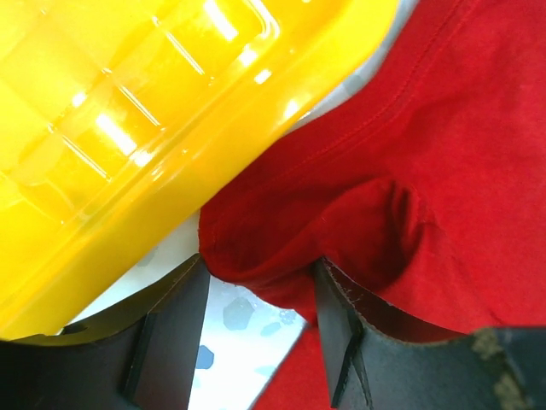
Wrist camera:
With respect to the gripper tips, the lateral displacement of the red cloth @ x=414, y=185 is 6.7 cm right.
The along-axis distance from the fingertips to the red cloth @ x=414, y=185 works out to 2.2 cm.
